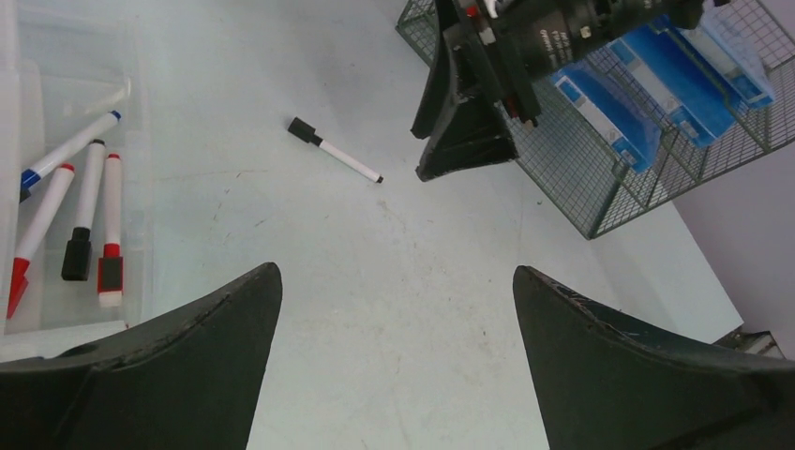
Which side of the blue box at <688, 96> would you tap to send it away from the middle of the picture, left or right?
Left

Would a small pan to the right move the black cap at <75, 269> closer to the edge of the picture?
Yes

